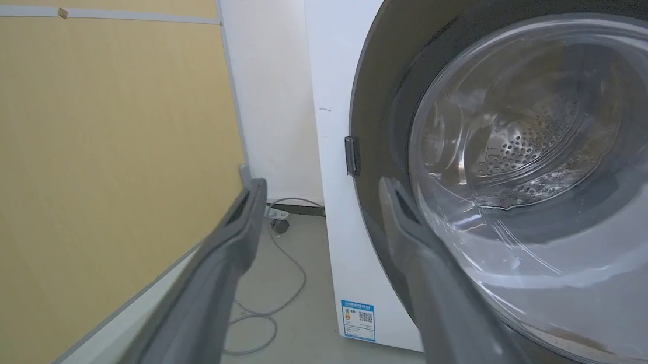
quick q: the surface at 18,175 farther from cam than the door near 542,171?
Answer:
yes
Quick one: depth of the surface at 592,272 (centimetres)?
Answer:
42.0 centimetres
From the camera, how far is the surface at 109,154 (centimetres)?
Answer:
68.2 centimetres
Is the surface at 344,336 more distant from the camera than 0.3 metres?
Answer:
yes
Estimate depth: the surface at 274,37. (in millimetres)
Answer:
985 millimetres
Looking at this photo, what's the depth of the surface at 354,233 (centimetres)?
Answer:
51.8 centimetres
